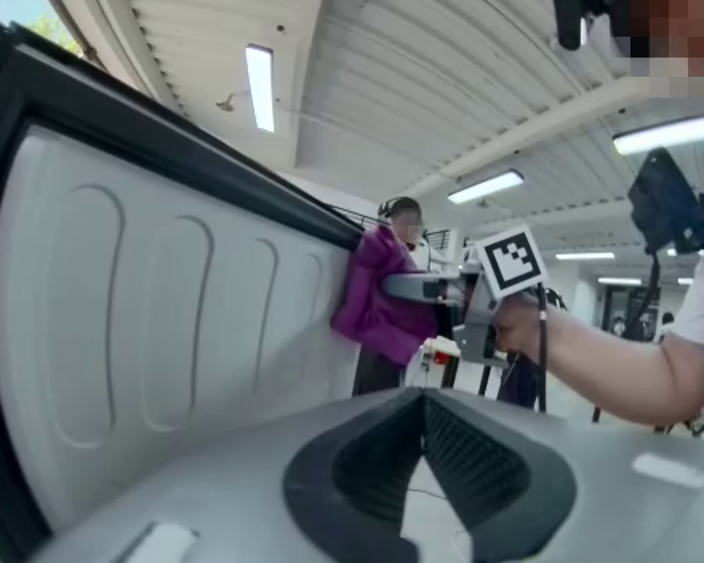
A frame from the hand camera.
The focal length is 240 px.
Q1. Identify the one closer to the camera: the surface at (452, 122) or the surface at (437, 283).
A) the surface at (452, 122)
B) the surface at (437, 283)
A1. B)

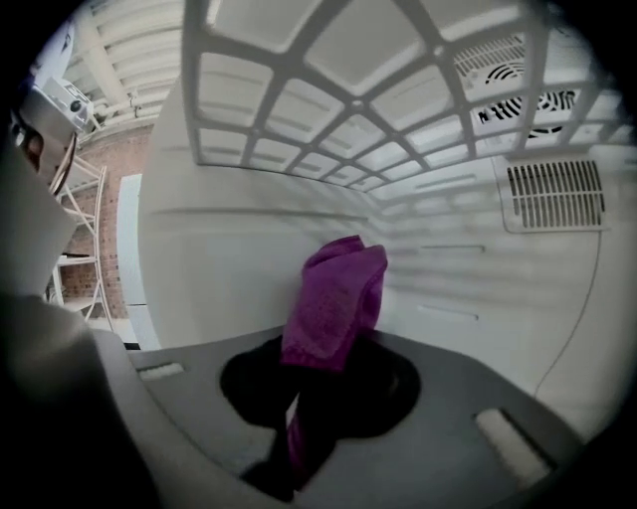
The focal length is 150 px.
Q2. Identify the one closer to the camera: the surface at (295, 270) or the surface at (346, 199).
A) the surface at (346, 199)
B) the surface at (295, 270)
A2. B)

